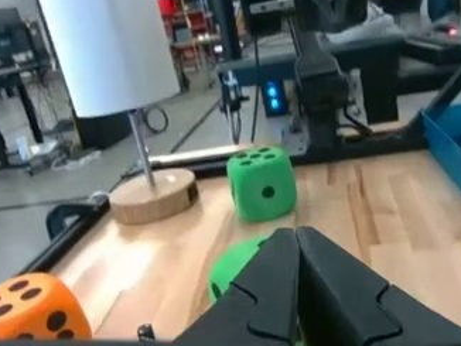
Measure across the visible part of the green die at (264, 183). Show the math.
Actual size: about 8.1 cm
Endpoints: (232, 191), (293, 177)
Size in pixels = sqrt((293 - 232)^2 + (191 - 177)^2) = 63 px
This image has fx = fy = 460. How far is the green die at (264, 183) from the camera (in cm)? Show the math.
Distance = focal length * actual size / size in pixels = 460 * 8.1 / 63 = 59.1 cm
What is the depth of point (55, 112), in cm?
474.2
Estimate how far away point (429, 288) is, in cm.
41.6
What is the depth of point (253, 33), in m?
0.507
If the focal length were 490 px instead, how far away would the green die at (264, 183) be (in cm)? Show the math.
Distance = focal length * actual size / size in pixels = 490 * 8.1 / 63 = 63.0 cm
